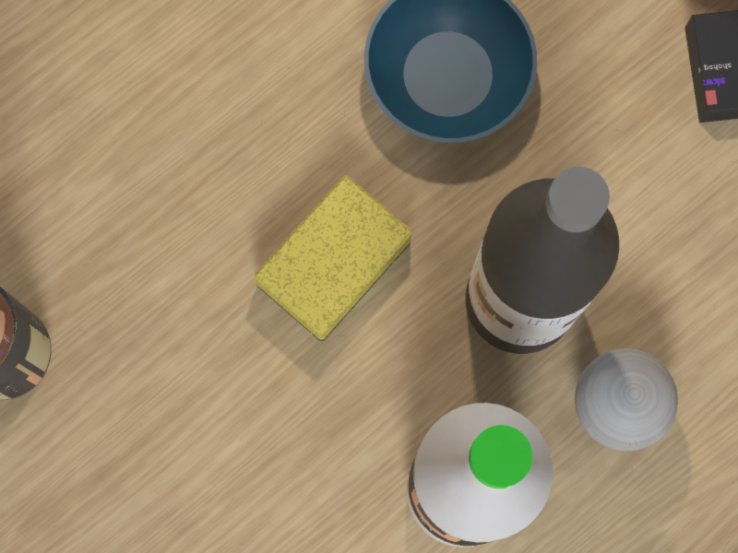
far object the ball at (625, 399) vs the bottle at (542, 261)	The ball
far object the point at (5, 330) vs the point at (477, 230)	The point at (477, 230)
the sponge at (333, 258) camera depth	106.6 centimetres
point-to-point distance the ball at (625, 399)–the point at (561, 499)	9.5 centimetres
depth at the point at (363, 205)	107.3 centimetres
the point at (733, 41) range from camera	110.2 centimetres
